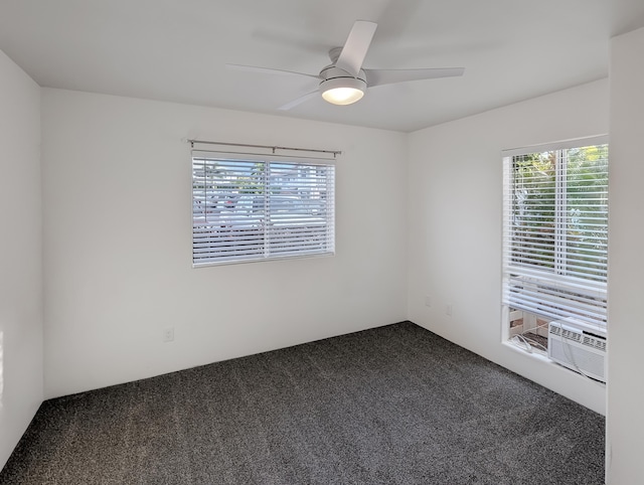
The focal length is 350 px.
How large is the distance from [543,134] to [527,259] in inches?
41.2

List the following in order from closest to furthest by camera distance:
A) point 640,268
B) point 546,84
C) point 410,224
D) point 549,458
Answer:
point 640,268 → point 549,458 → point 546,84 → point 410,224

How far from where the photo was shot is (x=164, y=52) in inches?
79.4

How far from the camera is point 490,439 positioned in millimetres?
2254

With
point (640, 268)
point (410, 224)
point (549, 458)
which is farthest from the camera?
point (410, 224)

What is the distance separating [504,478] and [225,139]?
126 inches

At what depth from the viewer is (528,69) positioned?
228 cm

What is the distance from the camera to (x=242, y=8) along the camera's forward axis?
1577 millimetres

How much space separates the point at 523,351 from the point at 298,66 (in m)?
2.96

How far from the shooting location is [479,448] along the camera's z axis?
85.6 inches

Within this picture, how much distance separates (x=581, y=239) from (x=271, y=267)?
2.64m

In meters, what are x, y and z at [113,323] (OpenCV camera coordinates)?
(-1.72, 0.67, 2.88)

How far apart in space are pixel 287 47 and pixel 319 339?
289 centimetres

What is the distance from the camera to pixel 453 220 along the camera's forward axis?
3.74 metres

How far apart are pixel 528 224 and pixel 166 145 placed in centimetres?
320

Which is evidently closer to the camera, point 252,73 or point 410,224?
point 252,73

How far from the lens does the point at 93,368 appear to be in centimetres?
284

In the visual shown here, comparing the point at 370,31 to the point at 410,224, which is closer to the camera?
the point at 370,31

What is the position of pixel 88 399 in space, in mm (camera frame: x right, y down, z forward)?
(-1804, 1214, 2695)

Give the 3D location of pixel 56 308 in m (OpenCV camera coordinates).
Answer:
(-2.04, 0.51, 2.69)

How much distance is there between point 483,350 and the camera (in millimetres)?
3449

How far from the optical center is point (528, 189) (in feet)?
9.88

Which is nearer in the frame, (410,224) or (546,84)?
(546,84)
